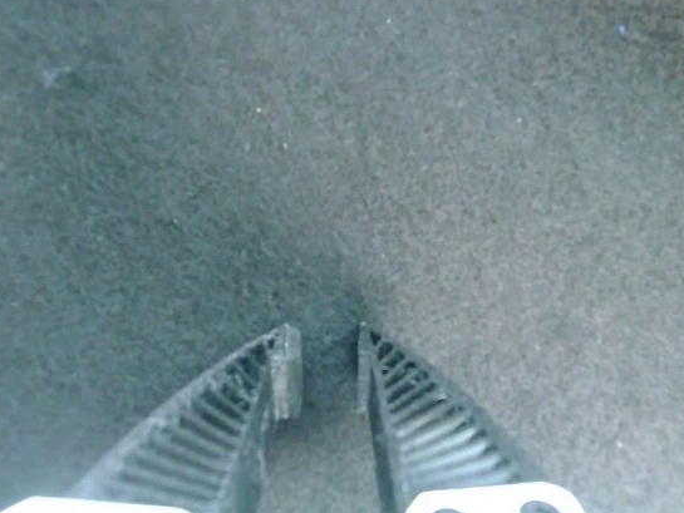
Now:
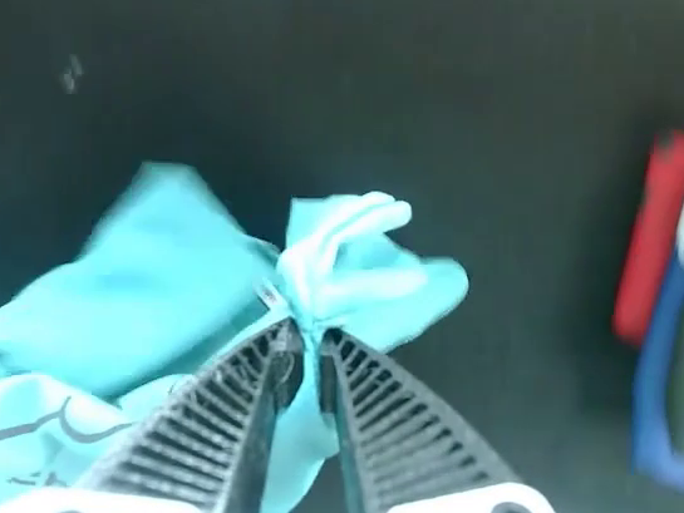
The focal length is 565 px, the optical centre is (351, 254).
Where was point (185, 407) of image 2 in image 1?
on the gripper
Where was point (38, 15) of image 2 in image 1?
out of view
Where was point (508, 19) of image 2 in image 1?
out of view
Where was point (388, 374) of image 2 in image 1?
on the gripper
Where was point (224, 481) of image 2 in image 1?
on the gripper
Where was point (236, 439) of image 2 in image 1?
on the gripper
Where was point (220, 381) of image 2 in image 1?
on the gripper
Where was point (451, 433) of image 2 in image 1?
on the gripper
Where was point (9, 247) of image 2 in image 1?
out of view
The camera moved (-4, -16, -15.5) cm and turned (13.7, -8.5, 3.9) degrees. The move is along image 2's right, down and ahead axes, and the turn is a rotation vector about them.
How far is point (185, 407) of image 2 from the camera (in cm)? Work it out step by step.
Match in image 1: it moves with the camera, so can't triangulate
Estimated depth ≈ 10.0 cm
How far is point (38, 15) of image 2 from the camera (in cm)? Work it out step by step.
Match in image 1: out of view, so can't triangulate
Estimated depth ≈ 37.7 cm
